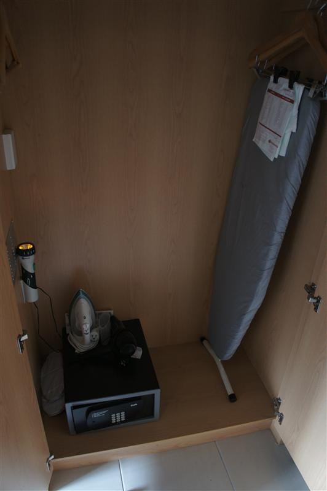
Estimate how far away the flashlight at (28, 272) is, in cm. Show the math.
Endpoints: (25, 242), (29, 303)
Physical size ≈ 22.4 cm
Size in the image = √((29 - 25)² + (303 - 242)²) = 61 px
Focal length ≈ 370 px
Depth = focal length · physical size / size in the image = 370 · 22.4 / 61 = 135.9 cm
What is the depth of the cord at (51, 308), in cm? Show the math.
Endpoints: (39, 286), (60, 338)
Physical size ≈ 23.2 cm
Size in the image = √((60 - 39)² + (338 - 286)²) = 56 px
Depth = focal length · physical size / size in the image = 370 · 23.2 / 56 = 153.3 cm
